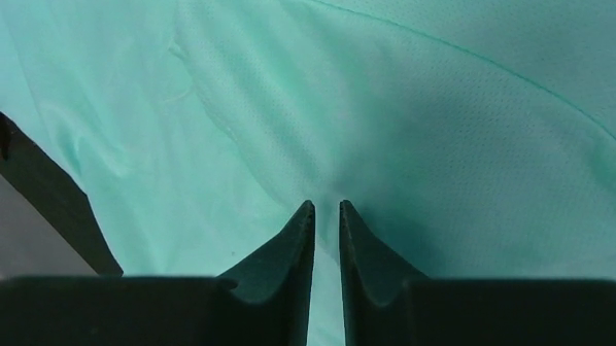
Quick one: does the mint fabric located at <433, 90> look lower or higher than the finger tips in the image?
Higher.

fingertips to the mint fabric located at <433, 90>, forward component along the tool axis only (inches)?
0.5 in.

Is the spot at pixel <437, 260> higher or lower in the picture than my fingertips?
Lower.

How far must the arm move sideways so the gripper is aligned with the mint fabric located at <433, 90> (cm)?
Right by 3.3 cm.

